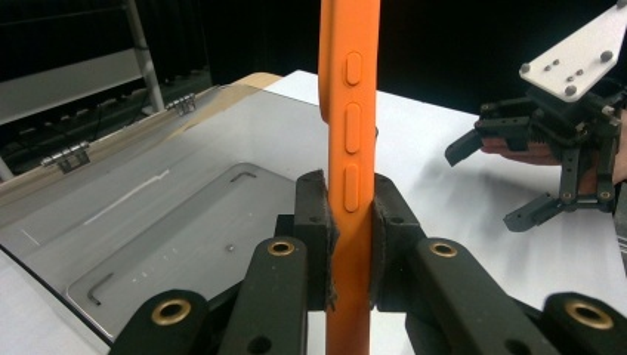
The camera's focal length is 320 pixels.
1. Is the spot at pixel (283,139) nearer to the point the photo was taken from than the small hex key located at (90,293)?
No.
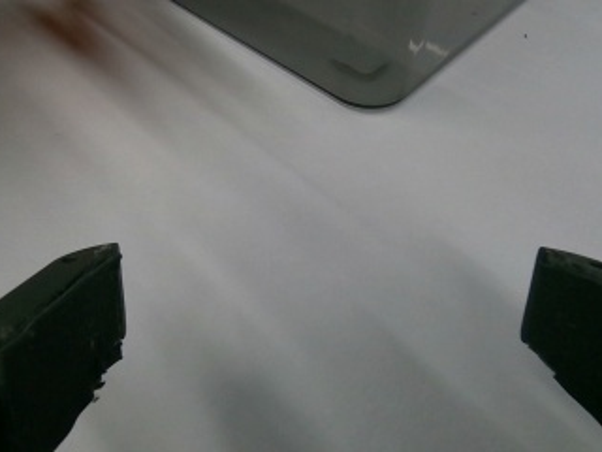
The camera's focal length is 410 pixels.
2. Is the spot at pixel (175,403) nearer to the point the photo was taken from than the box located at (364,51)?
Yes.
